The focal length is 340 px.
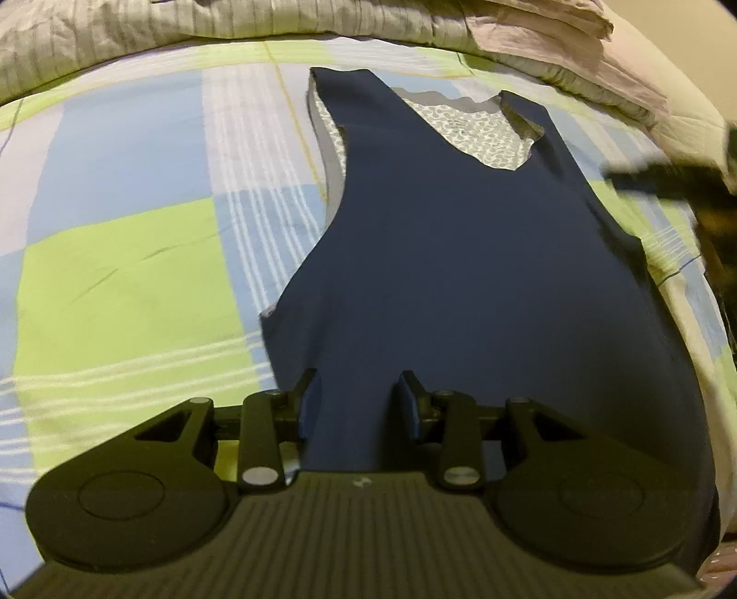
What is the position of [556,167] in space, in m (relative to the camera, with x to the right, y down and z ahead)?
(0.211, -0.140, 0.312)

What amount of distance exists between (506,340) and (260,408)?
0.517 feet

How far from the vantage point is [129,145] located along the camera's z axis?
0.18 m

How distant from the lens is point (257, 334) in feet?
0.52

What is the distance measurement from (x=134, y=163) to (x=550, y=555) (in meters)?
0.26

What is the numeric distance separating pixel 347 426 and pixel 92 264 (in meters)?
0.16

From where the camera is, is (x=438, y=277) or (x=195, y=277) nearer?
(x=195, y=277)

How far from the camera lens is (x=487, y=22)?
0.34 meters

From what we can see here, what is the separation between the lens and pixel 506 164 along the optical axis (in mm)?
280

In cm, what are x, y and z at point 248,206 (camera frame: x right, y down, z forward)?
(-6.6, -5.2, 18.6)

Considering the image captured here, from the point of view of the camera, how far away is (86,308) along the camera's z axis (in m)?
0.13

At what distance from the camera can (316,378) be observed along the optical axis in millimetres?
135

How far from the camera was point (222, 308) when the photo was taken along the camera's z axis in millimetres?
158

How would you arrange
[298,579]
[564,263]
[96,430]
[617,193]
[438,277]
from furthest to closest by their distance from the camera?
1. [617,193]
2. [564,263]
3. [438,277]
4. [96,430]
5. [298,579]

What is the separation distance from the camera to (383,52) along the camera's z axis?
31.8 centimetres

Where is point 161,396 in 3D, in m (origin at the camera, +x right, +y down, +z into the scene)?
(-0.092, 0.046, 0.132)

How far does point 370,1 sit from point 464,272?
337 millimetres

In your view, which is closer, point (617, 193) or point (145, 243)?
point (145, 243)

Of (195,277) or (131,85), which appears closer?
(195,277)

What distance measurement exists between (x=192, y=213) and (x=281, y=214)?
2.08 inches

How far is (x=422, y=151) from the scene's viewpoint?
0.25 m

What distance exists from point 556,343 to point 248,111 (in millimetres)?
280

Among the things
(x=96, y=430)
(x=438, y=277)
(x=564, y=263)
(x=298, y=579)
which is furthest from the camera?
(x=564, y=263)
